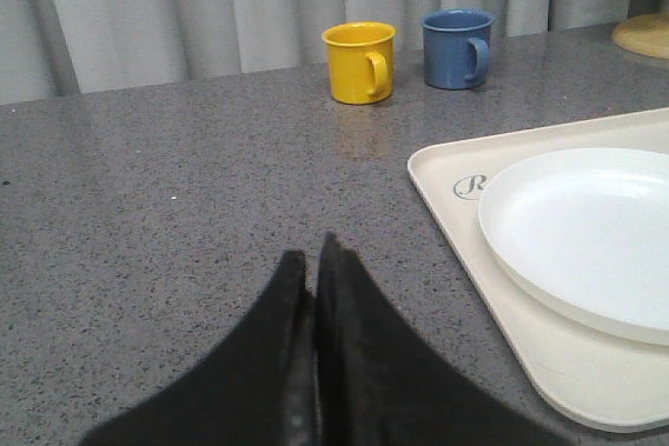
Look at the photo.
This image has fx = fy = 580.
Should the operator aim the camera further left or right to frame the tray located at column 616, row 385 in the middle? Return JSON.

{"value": "right"}

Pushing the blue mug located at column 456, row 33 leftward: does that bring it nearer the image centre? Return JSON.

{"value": "yes"}

